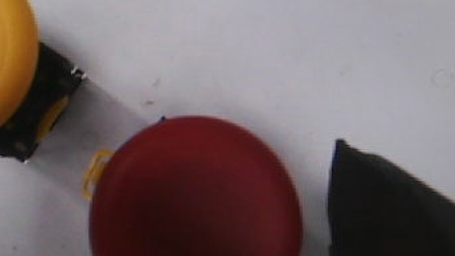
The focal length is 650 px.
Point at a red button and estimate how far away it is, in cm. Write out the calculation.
Pixel: (197, 225)
Edges: (90, 227), (301, 227)
Size in the image = 301 − 90 = 211 px
Physical size ≈ 3.8 cm
Depth = focal length × physical size ÷ size in the image = 650 × 3.8 ÷ 211 = 11.7 cm
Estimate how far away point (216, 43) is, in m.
0.199
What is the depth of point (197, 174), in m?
0.119
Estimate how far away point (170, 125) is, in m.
0.123
